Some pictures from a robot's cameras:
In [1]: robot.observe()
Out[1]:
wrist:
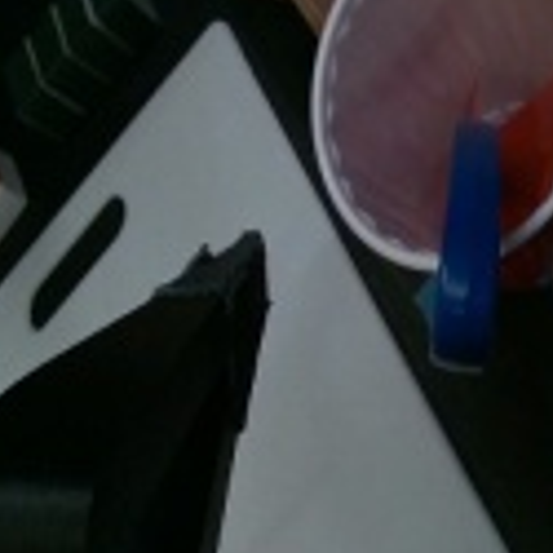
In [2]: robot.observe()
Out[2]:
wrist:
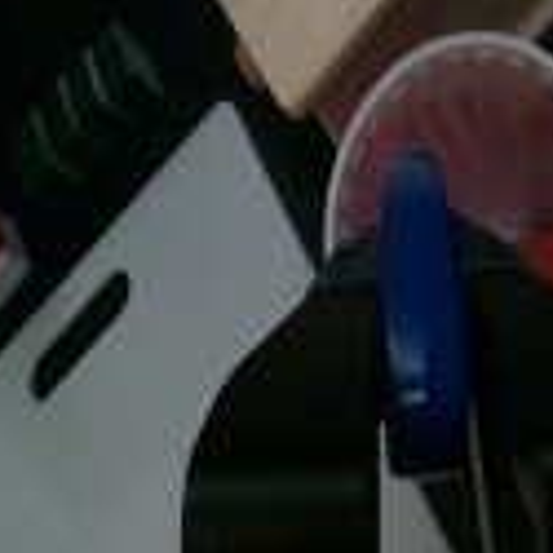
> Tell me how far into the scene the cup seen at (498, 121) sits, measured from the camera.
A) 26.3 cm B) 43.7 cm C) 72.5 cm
A)
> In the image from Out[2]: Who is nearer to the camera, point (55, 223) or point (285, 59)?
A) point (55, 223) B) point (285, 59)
B)
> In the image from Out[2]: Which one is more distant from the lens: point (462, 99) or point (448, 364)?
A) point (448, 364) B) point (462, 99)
B)
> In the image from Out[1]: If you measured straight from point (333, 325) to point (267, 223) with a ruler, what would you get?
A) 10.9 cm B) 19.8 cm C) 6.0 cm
C)
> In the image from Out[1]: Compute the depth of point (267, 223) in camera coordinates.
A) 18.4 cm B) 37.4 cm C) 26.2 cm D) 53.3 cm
B)
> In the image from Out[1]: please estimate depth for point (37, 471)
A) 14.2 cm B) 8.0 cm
B)
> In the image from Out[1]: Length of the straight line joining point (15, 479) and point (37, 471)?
0.2 cm
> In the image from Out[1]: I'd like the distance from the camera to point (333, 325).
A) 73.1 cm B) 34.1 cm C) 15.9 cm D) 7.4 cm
B)
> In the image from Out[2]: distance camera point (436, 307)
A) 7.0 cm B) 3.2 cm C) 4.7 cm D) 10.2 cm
D)
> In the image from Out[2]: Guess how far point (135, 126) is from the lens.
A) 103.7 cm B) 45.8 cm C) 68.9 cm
B)
